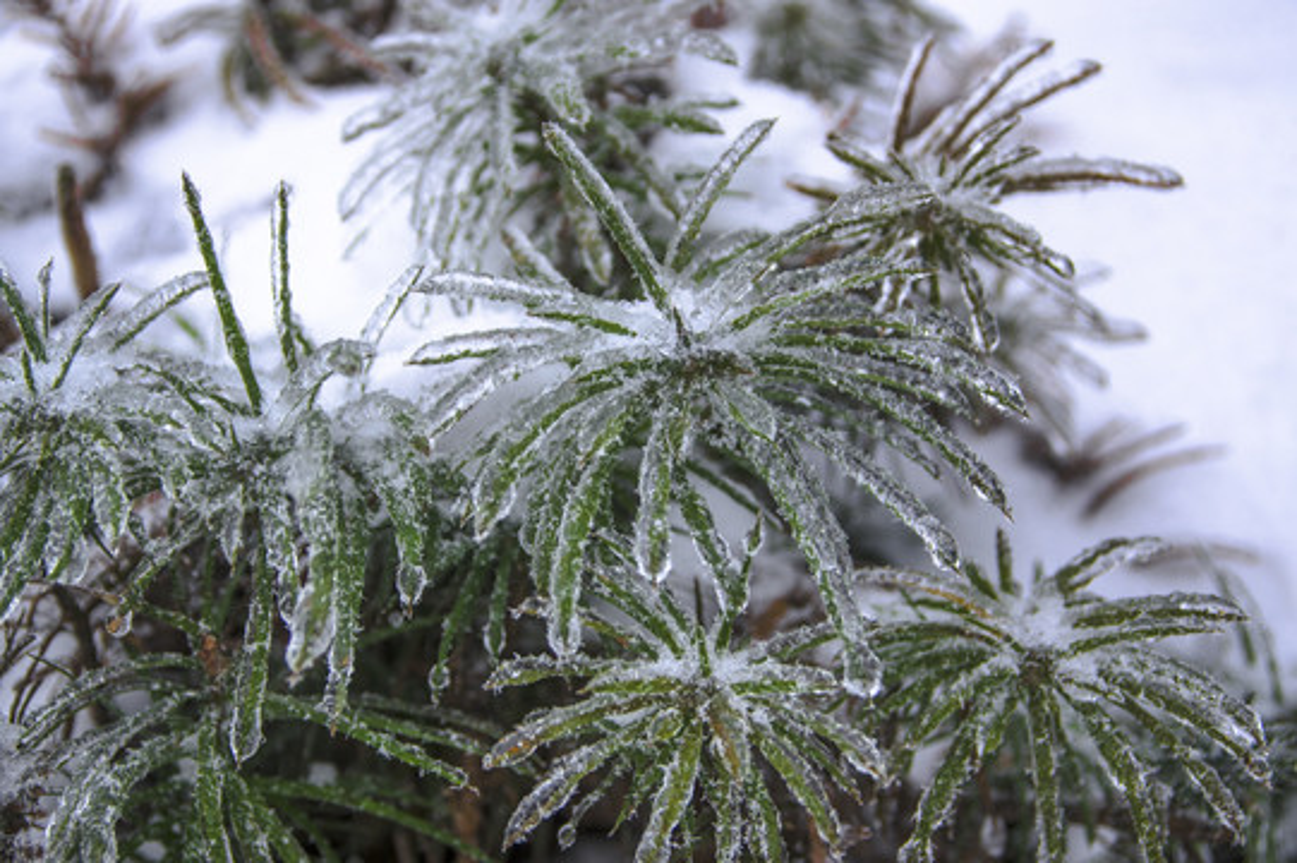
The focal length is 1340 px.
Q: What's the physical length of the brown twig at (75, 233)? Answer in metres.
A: 0.02 metres.
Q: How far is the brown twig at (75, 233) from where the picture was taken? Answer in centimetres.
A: 22 centimetres.
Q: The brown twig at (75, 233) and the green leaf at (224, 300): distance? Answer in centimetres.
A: 9 centimetres.
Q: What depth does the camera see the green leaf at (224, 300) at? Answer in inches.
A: 6 inches.
